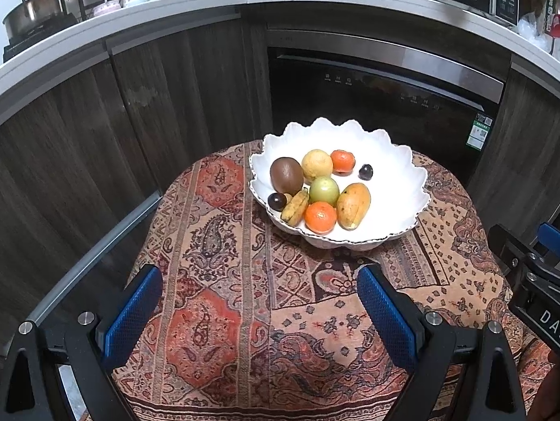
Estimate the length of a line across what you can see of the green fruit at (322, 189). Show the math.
True size ≈ 4.6 cm
Opposite edges: (309, 187), (339, 192)
Apparent size = √((339 - 309)² + (192 - 187)²) = 30 px
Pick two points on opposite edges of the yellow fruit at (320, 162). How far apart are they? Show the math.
True size ≈ 5.0 cm
Opposite edges: (302, 169), (331, 159)
Apparent size = √((331 - 302)² + (169 - 159)²) = 31 px
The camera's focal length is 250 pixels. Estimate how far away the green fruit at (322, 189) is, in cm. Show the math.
Distance from the camera = focal length · true size / apparent size = 250 · 4.6 / 30 = 38.3 cm
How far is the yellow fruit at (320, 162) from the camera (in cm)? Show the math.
Distance from the camera = focal length · true size / apparent size = 250 · 5.0 / 31 = 40.3 cm
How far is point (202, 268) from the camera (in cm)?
33.2
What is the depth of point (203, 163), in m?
0.512
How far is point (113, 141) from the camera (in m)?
0.397
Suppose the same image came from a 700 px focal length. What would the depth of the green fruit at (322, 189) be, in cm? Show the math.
Distance from the camera = focal length · true size / apparent size = 700 · 4.6 / 30 = 107.3 cm
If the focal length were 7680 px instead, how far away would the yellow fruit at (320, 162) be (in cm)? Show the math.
Distance from the camera = focal length · true size / apparent size = 7680 · 5.0 / 31 = 1238.7 cm
